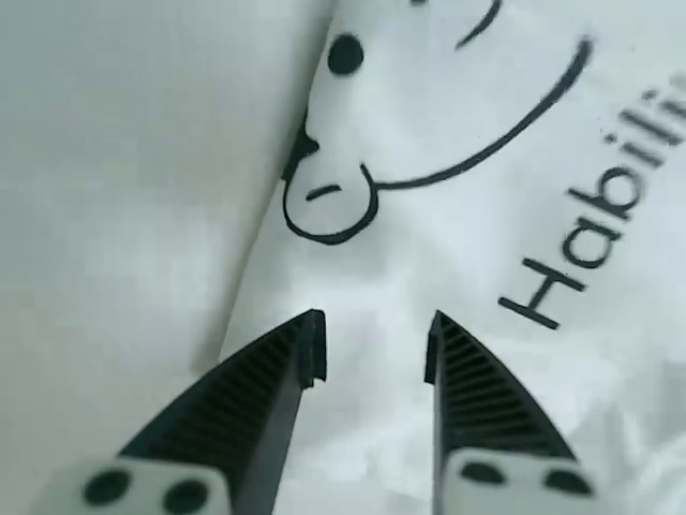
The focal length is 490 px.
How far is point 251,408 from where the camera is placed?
0.10 metres

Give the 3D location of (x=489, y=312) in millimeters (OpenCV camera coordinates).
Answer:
(52, 21, 168)

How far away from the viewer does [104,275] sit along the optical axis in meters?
0.16

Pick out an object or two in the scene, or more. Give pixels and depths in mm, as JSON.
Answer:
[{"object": "white shirt", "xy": [482, 161], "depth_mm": 150}, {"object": "white table", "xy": [129, 161], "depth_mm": 145}]

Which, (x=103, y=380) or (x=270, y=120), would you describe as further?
(x=103, y=380)

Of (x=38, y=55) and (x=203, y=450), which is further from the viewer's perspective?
(x=38, y=55)

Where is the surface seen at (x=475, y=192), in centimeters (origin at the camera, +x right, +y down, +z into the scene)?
(4.3, -1.8, 15.3)

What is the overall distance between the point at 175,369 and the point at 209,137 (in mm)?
83

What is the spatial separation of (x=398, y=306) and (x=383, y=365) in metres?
0.02

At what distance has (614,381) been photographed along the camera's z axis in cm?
17.6

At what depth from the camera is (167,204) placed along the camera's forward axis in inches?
5.89

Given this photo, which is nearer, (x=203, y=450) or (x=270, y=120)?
(x=203, y=450)

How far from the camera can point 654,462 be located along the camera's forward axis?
0.18 metres

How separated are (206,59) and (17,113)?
0.06m

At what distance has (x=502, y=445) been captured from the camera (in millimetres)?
83

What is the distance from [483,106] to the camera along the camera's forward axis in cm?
14.4

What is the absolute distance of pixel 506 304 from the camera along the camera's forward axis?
0.17m

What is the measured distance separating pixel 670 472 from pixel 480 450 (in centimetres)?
15.1
